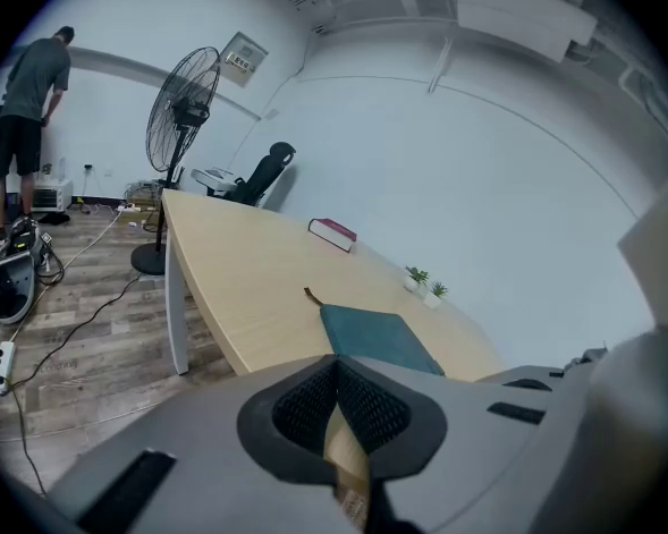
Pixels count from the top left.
Which of point (363, 110) and point (479, 285) is at the front, depth-wise? Tell me briefly.
=> That's point (479, 285).
How far into the scene is point (292, 331), counting from the camera, in millimeters? Tell me briefly.
=> Approximately 166 mm.
Camera distance of point (208, 364), in millimeters? Tell me briefly.
=> I'd estimate 667 mm.
